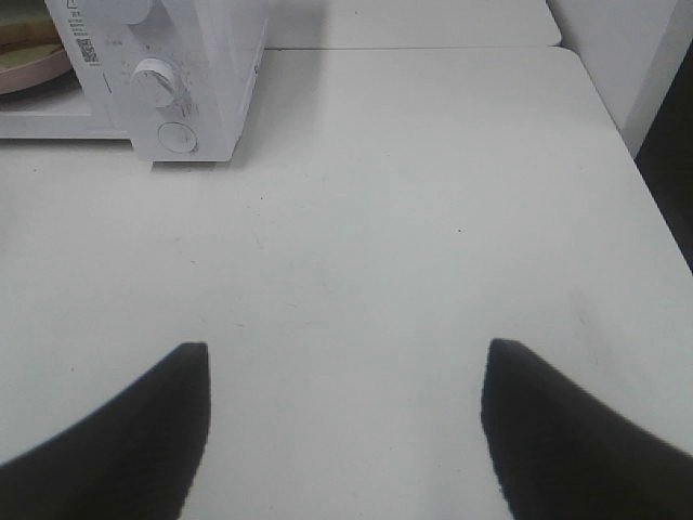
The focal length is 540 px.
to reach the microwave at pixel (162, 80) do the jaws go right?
nope
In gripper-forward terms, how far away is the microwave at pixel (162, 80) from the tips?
0.368 m
